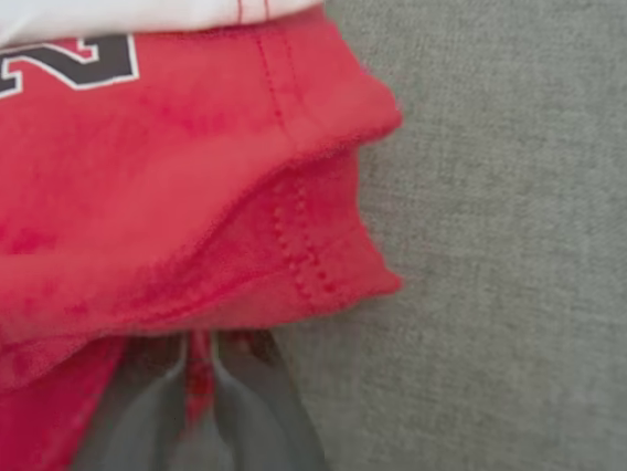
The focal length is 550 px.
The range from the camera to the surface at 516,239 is 10.6 cm.
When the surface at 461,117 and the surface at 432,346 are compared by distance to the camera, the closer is the surface at 432,346.
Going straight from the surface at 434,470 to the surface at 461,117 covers 6.9 cm.
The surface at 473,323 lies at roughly 9.9 cm from the camera.
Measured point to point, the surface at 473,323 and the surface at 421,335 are 0.9 cm apart.
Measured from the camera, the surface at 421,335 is 9.8 cm away.
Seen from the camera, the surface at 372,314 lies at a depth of 10.0 cm.
